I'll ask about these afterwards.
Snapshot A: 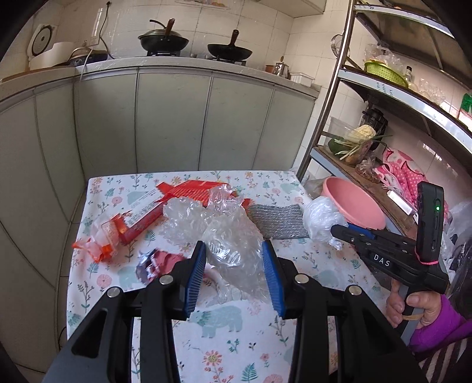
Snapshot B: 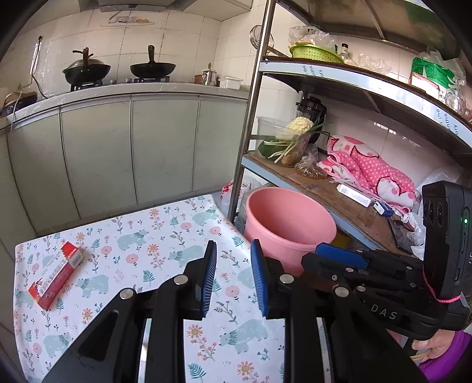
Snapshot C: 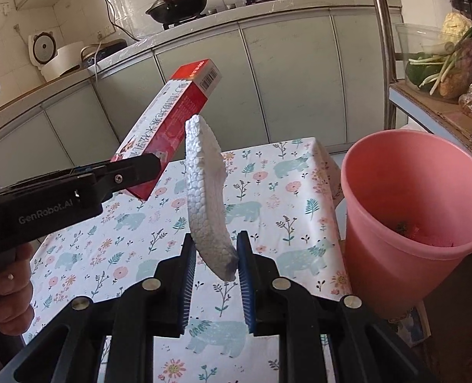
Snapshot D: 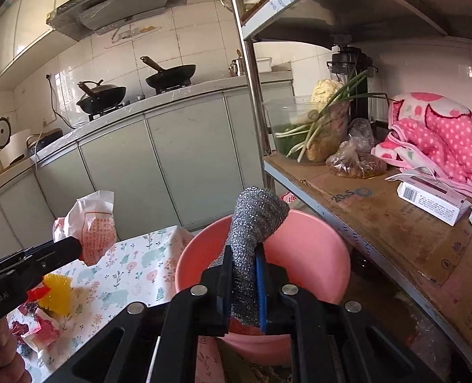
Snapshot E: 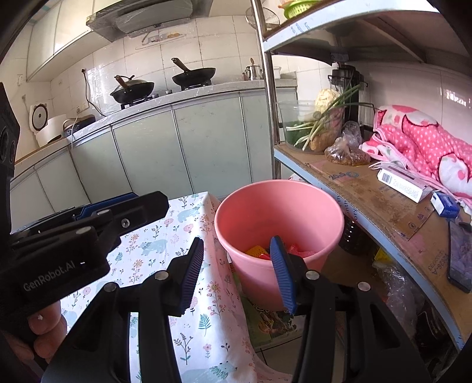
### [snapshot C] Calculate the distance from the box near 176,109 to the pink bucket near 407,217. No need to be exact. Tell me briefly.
Estimated: 41 centimeters.

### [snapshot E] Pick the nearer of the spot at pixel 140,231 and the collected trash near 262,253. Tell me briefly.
Looks like the spot at pixel 140,231.

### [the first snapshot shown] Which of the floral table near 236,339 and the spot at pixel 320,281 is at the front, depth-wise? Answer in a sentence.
That's the floral table near 236,339.

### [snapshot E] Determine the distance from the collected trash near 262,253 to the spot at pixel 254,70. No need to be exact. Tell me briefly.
Looks like 124 centimeters.

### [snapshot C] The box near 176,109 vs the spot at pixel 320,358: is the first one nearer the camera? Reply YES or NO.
NO.

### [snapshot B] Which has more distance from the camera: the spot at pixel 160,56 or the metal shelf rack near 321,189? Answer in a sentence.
It would be the spot at pixel 160,56.

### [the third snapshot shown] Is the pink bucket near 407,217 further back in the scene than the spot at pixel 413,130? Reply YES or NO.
YES.

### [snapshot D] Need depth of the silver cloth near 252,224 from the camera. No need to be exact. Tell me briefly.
Estimated at 12 centimeters.

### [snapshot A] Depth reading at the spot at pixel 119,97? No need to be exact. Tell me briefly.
68 centimeters or so.

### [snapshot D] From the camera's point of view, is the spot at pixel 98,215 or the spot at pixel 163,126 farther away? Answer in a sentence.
The farther one is the spot at pixel 163,126.

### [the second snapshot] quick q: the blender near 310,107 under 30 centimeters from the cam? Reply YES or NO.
NO.

